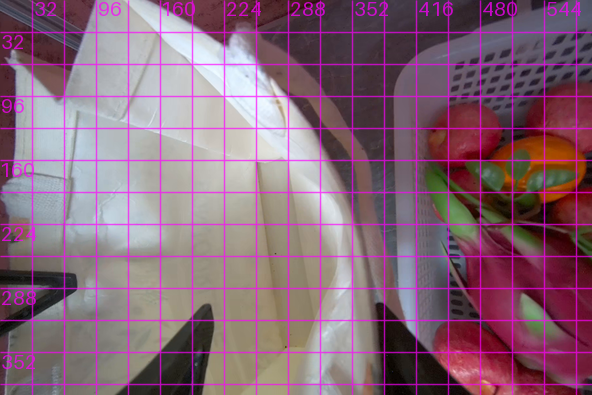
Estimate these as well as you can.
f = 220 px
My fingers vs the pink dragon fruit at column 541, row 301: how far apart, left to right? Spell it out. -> Seven inches to the right.
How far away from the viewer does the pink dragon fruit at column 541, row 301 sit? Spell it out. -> Six inches.
